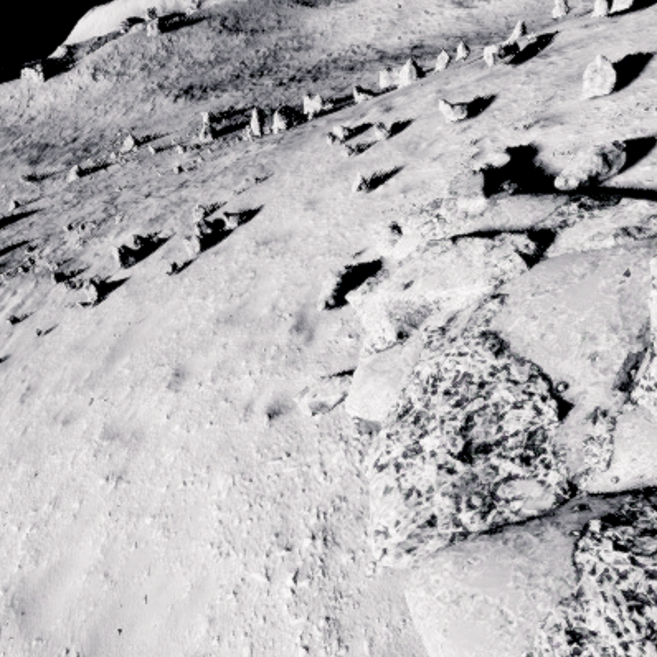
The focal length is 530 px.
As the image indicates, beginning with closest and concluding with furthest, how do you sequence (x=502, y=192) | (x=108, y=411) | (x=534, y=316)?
(x=534, y=316) < (x=502, y=192) < (x=108, y=411)

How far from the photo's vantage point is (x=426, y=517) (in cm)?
321

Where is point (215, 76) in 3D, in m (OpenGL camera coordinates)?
(-14.45, 32.76, -76.86)

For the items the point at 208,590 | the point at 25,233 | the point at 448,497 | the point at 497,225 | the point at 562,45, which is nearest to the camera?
the point at 448,497

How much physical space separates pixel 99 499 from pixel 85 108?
8889 cm

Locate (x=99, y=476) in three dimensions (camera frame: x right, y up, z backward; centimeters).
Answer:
(-268, -179, -641)

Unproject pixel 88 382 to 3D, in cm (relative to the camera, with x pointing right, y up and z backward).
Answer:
(-376, -91, -876)

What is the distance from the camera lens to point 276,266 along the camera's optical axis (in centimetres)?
839

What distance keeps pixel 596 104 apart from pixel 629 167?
189 cm

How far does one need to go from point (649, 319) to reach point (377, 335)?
88.7 inches

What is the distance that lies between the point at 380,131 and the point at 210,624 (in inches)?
347

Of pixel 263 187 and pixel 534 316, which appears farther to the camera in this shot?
pixel 263 187

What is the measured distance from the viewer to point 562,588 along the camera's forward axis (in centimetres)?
246

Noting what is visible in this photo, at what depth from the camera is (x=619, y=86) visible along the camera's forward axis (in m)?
6.75

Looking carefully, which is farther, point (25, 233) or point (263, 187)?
point (25, 233)

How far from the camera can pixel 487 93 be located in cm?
937

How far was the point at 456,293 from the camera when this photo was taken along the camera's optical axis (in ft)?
14.9

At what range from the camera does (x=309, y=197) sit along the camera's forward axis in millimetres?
10120

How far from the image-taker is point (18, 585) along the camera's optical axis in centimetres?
569

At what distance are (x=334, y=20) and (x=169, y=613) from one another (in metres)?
94.8

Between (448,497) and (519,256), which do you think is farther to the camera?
(519,256)

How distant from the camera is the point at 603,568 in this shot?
7.91 ft

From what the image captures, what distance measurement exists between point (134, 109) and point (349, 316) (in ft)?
245
